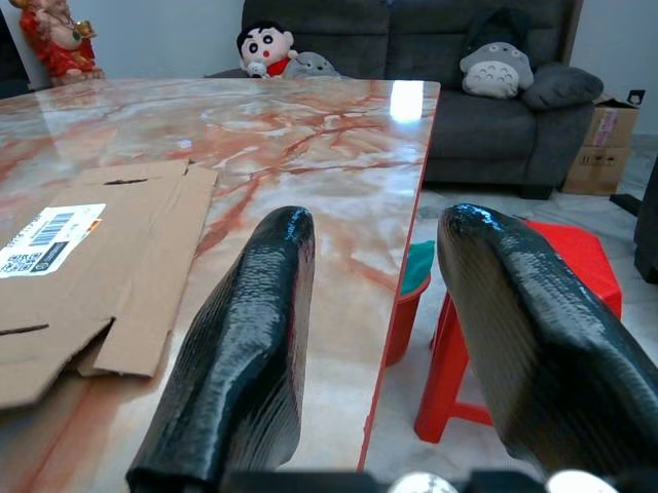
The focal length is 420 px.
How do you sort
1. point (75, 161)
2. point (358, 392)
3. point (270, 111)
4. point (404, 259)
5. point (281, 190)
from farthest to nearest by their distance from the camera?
point (270, 111), point (75, 161), point (281, 190), point (404, 259), point (358, 392)

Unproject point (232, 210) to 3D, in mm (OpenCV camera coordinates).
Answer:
(-77, -24, 335)

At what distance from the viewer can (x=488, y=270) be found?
7.1 centimetres

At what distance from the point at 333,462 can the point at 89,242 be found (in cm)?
23.7

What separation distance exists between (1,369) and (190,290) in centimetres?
9.2

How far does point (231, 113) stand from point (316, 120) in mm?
140

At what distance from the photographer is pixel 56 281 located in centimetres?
25.4

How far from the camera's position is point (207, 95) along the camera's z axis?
0.751 metres

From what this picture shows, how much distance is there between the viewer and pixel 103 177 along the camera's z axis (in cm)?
40.6

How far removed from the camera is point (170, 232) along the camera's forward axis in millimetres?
305

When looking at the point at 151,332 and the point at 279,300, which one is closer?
the point at 279,300

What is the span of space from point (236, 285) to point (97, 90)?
0.953 m

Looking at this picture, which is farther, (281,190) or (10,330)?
(281,190)

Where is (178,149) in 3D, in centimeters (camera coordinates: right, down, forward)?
(-17.4, -10.4, 47.8)

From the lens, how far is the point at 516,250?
68mm

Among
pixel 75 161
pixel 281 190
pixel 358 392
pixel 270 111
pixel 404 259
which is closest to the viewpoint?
pixel 358 392

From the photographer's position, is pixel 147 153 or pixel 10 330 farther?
pixel 147 153

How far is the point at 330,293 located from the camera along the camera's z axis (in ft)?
0.790

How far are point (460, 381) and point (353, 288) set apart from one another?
24.02 inches

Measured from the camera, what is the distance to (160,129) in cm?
55.5

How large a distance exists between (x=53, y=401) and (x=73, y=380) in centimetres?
1.1

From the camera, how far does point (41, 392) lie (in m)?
0.176

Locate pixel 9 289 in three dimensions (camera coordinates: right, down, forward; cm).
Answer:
(-19.2, 3.0, 24.9)
